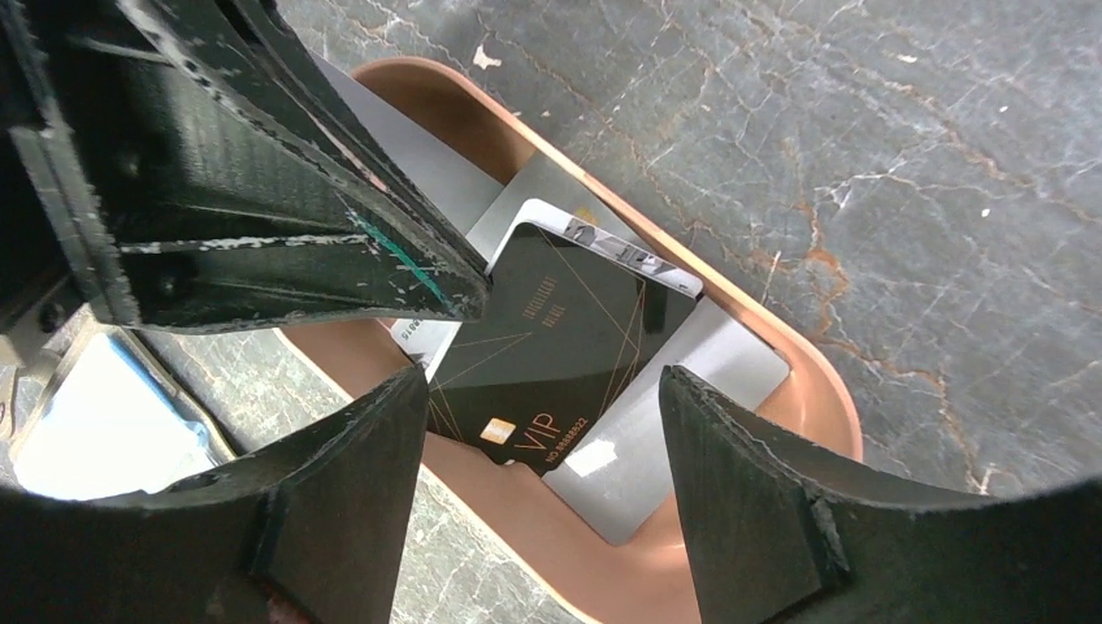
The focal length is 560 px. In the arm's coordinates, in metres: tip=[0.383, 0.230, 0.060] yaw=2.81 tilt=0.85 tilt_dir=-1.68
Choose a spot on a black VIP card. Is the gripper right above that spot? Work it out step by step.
Black VIP card: pixel (541, 364)
Going straight down, the gripper lands at: (559, 365)
Error right in the image: about -0.005 m
Error up in the image: about 0.000 m
Image right, in the arm's axes = (cos(yaw), sin(yaw)) = (cos(2.81), sin(2.81)) = (-0.946, 0.326)
Image up, in the arm's axes = (-sin(yaw), cos(yaw)) = (-0.326, -0.946)
Move = error right * image right + error up * image up = -0.005 * (-0.946, 0.326) + 0.000 * (-0.326, -0.946) = (0.005, -0.002) m
New position = tip + move = (0.383, 0.230) + (0.005, -0.002) = (0.388, 0.228) m
Length of the move = sqrt(0.005^2 + (-0.002)^2) = 0.005 m
Lined up (within 0.02 m)? 0.005 < 0.02, so yes
